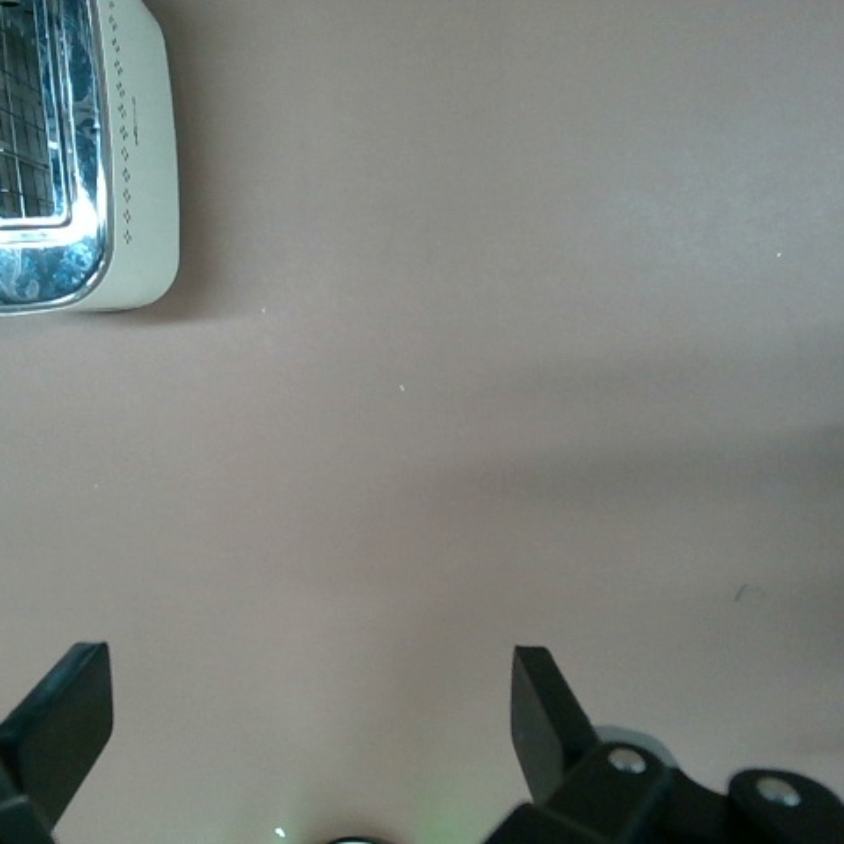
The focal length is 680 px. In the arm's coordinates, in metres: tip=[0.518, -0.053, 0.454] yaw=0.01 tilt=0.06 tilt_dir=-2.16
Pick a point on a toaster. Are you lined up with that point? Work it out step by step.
Toaster: at (18, 132)
Going straight down, the gripper lands at: (360, 428)
Offset right in the image ≈ -0.223 m
Offset up in the image ≈ 0.223 m
Image right, in the arm's axes = (cos(yaw), sin(yaw)) = (cos(0.01), sin(0.01)) = (1.000, 0.010)
Image up, in the arm's axes = (-sin(yaw), cos(yaw)) = (-0.010, 1.000)
Move = offset right × image right + offset up × image up = -0.223 × (1.000, 0.010) + 0.223 × (-0.010, 1.000) = (-0.225, 0.221) m
Target = tip + move = (0.518, -0.053) + (-0.225, 0.221) = (0.293, 0.168) m
Distance to move = √((-0.225)² + 0.221²) = 0.315 m
Lined up (within 0.02 m)? 0.315 ≥ 0.02, so no
